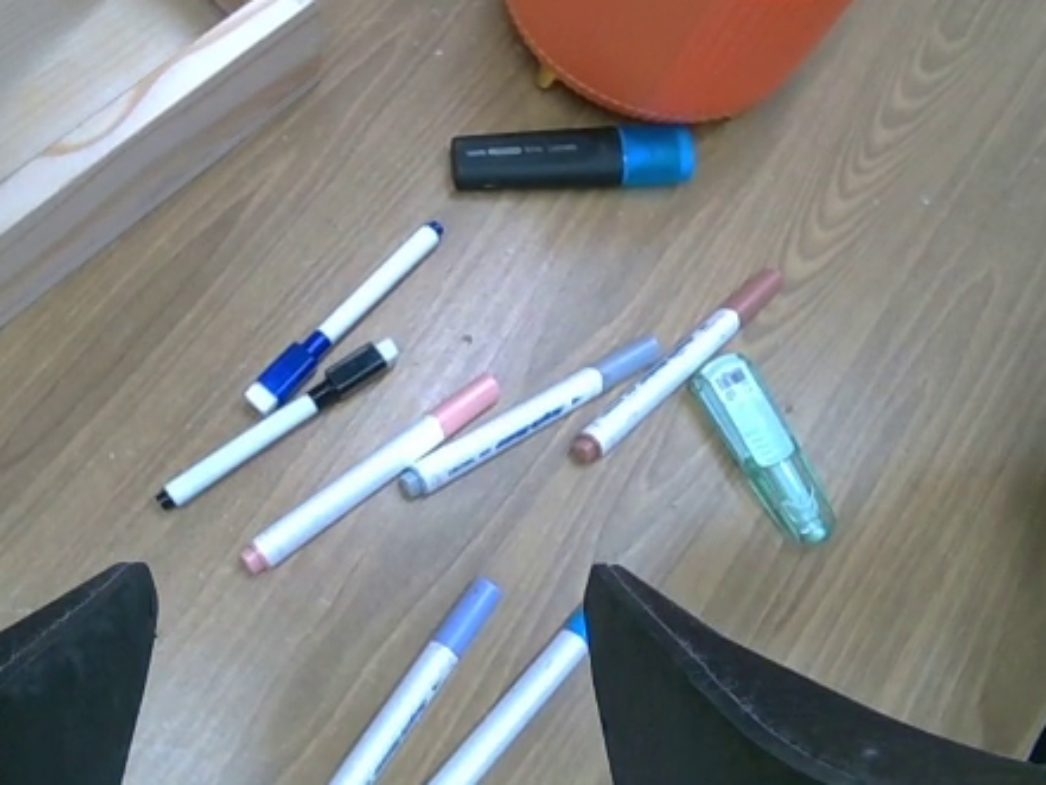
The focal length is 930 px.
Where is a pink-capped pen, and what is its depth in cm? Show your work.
Location: (461, 409)
Edge pixels: (245, 566), (495, 383)
Span in pixels = √((495 − 245)² + (566 − 383)²) = 310 px
Physical span ≈ 12.4 cm
Distance from the camera = focal length × physical span / span in pixels = 930 × 12.4 / 310 = 37.2 cm
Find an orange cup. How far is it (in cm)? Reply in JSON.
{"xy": [667, 43], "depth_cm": 35.4}
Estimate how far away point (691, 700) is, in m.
0.096
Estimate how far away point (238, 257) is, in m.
0.392
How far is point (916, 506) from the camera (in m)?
0.393
